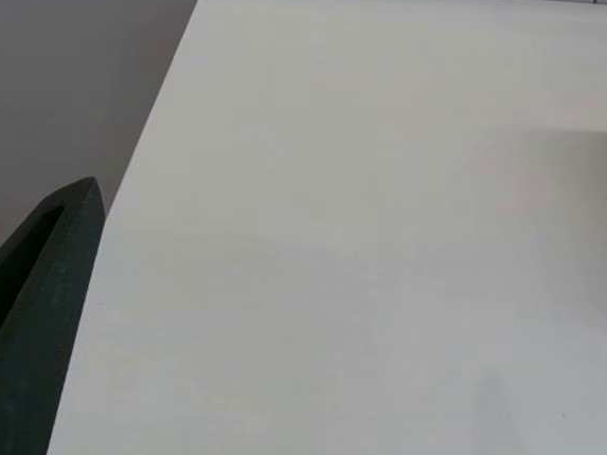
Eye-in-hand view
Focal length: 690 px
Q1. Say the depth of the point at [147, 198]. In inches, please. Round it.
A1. 17 in

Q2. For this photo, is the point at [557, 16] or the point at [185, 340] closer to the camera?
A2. the point at [185, 340]

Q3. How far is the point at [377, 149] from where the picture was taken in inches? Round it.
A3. 20 in

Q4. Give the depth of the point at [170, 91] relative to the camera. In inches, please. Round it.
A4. 21 in

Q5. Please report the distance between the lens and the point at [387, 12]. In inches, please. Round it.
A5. 27 in

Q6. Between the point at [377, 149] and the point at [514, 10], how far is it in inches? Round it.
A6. 12 in

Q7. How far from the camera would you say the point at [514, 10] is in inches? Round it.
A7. 27 in

